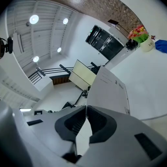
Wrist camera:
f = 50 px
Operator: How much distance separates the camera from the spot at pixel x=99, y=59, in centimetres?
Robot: That's 467.8 centimetres.
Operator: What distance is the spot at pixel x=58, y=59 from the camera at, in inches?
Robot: 211.9 inches from the camera.
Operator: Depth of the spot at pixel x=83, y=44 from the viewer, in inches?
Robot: The depth is 168.9 inches.
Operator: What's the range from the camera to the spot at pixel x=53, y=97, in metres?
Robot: It's roughly 3.748 metres from the lens.
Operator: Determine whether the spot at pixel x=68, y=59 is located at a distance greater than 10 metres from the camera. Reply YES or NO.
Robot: NO
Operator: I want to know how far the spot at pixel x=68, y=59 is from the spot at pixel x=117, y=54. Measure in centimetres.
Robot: My estimate is 574.9 centimetres.
